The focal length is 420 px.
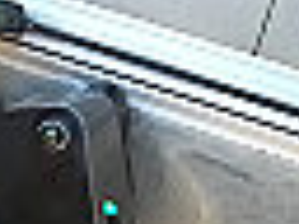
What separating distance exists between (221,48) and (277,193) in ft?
1.133

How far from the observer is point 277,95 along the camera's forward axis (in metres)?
0.887

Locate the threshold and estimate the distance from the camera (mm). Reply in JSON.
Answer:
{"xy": [203, 90], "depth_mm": 933}

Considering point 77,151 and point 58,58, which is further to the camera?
point 58,58

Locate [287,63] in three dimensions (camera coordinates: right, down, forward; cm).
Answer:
(30.2, -10.8, 90.2)

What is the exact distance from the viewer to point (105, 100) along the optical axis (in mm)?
820

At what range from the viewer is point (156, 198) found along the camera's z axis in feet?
3.286

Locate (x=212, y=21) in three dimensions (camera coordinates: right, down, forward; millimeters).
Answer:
(140, -199, 928)

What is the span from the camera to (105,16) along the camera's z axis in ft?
3.015

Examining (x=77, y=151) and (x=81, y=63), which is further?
(x=81, y=63)

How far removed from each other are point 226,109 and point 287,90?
13.7 centimetres

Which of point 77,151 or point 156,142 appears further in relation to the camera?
point 156,142

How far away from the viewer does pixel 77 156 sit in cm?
71.8

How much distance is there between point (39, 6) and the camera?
853 millimetres

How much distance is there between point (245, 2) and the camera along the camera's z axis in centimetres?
90.4

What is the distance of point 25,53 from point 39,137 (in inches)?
13.87

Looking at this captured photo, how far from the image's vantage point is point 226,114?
92.0 cm

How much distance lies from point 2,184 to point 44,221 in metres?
0.101
